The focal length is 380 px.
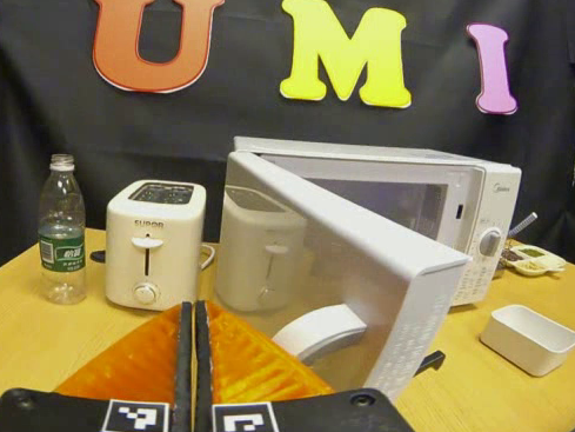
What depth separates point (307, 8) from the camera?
79.1 cm

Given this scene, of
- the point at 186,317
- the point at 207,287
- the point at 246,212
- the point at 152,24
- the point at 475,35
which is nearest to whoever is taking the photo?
the point at 186,317

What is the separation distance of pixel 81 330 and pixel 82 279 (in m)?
0.084

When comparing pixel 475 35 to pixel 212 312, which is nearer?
pixel 212 312

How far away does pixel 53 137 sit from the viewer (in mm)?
729

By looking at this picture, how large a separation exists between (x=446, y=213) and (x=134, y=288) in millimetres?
406

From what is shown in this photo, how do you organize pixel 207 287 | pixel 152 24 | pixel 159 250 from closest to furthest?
pixel 159 250
pixel 207 287
pixel 152 24

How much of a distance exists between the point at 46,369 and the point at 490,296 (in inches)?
25.03

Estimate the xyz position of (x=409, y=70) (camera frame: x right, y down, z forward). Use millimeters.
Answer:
(339, -405, 879)

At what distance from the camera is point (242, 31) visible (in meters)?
0.770

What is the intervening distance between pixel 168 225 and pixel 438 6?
0.976m

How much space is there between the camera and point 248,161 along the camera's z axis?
1.157ft

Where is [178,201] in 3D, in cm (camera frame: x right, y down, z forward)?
(-13.6, -1.8, 45.4)

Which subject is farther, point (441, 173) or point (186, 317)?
point (441, 173)

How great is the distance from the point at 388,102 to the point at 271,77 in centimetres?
30.8

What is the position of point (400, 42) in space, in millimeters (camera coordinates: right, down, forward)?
(320, -483, 855)

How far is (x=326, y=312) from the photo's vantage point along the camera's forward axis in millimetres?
157

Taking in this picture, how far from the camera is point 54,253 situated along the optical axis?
1.251ft

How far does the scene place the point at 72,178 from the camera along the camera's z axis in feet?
1.243

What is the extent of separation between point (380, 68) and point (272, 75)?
283 millimetres

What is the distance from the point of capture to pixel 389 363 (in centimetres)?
13.8

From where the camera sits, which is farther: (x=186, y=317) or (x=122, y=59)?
(x=122, y=59)

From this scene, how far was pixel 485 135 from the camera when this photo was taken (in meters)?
0.950
